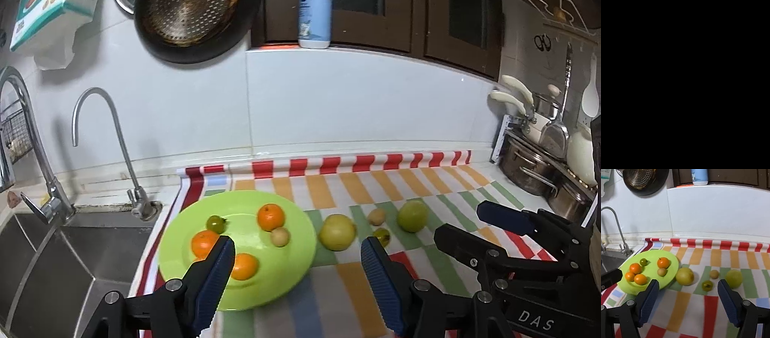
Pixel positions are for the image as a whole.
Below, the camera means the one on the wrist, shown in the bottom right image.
Operator: how wide would u say the large yellow fruit @ [684, 276] is
Round it.
Robot: about 5 cm
Operator: Tell me the distance between the large yellow fruit @ [684, 276] and the green apple @ [734, 278]. Round it.
Robot: about 13 cm
Operator: What is the Euclidean distance between the small tan fruit @ [662, 272] and the small green tomato @ [643, 261]? Round it.
Robot: about 10 cm
